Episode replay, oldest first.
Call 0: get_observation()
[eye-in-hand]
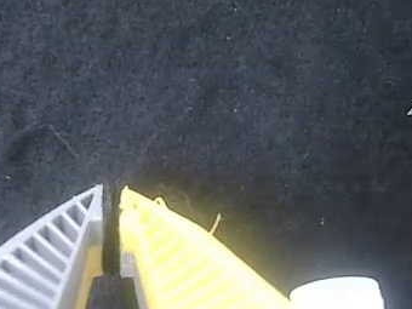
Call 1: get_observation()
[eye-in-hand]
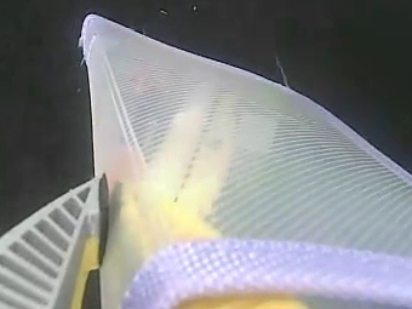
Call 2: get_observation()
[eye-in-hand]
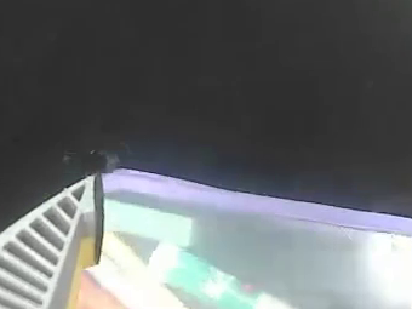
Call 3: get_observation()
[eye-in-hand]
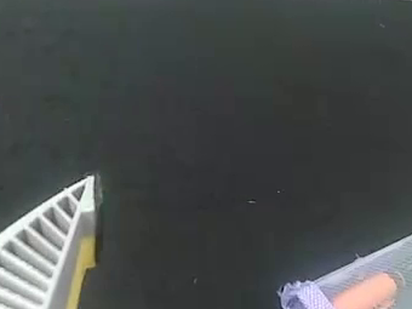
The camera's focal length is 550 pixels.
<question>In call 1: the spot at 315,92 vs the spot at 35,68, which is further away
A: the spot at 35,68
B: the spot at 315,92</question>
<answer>B: the spot at 315,92</answer>
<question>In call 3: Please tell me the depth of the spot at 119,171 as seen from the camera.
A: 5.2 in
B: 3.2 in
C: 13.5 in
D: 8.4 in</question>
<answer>C: 13.5 in</answer>
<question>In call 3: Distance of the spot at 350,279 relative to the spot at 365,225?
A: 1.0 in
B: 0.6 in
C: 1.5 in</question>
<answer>C: 1.5 in</answer>
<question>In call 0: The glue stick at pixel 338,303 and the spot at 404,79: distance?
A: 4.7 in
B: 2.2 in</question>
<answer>B: 2.2 in</answer>
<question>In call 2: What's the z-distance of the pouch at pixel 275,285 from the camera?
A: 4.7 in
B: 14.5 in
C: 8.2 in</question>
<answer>B: 14.5 in</answer>
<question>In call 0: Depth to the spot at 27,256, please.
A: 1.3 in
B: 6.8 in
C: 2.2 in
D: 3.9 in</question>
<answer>D: 3.9 in</answer>
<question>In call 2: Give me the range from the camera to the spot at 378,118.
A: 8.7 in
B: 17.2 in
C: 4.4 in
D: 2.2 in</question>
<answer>B: 17.2 in</answer>
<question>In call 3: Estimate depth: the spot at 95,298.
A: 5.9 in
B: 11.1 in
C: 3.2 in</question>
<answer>B: 11.1 in</answer>
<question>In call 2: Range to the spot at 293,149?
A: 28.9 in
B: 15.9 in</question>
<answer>B: 15.9 in</answer>
